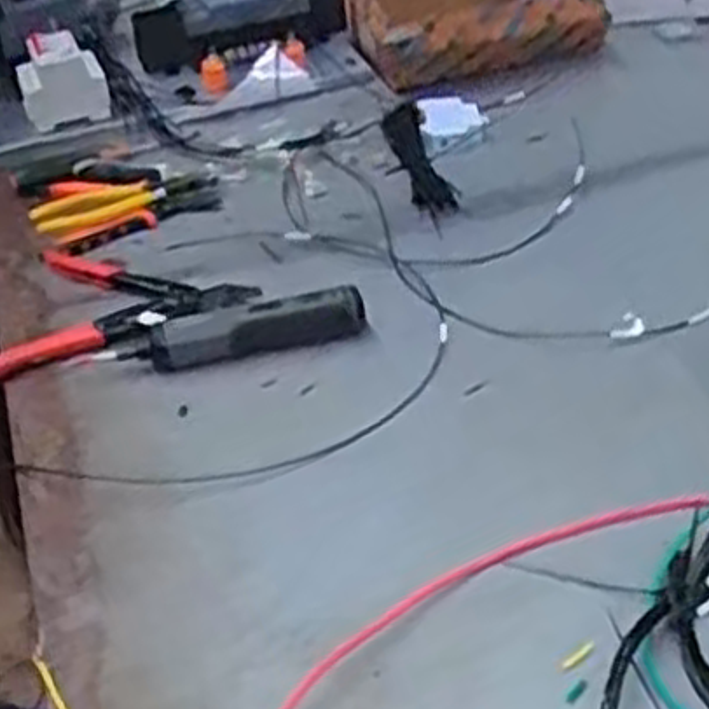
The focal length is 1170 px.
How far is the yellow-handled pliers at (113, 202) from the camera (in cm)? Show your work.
Edge pixels: (31, 221), (216, 188)
Actual size parallel to the image plane ≈ 16.1 cm
Apparent size = √((216 - 31)² + (221 - 188)²) = 188 px
Distance from the camera = focal length · actual size / apparent size = 1170 · 16.1 / 188 = 100.2 cm
